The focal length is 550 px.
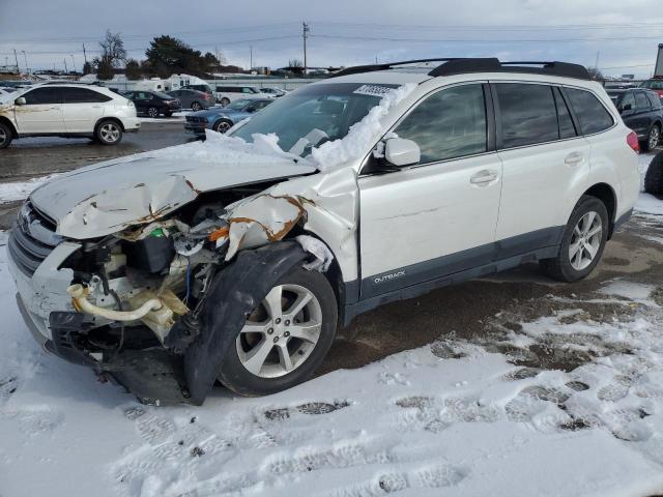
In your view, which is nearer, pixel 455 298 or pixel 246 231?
pixel 246 231

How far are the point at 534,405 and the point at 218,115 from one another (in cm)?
1673

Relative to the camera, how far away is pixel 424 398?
3.08m

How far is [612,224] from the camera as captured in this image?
5.03 meters

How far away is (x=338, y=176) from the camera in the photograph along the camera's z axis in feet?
10.5

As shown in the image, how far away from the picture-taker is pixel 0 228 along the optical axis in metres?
6.59

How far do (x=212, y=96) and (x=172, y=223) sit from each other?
117 feet

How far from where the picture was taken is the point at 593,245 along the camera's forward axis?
497cm

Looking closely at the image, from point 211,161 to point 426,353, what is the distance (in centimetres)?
186

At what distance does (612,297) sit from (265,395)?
315 cm

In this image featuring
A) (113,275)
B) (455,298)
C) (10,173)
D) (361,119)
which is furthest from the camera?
(10,173)

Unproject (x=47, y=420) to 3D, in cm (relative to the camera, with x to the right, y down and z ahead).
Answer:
(-150, 91, 288)

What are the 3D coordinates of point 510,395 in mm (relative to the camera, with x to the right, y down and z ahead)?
(1012, 830, 3094)

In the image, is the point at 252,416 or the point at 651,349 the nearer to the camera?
the point at 252,416

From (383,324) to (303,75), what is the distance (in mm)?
53064

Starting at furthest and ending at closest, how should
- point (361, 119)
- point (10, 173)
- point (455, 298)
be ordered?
1. point (10, 173)
2. point (455, 298)
3. point (361, 119)

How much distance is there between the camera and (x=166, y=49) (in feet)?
229

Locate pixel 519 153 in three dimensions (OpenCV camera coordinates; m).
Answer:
(1.40, -0.71, 4.08)

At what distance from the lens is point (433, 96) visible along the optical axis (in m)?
3.71

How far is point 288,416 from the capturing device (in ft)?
9.61

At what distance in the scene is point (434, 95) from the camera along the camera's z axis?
3713mm

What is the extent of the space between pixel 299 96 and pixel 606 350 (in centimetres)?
292

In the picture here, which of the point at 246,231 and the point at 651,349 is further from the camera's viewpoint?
the point at 651,349
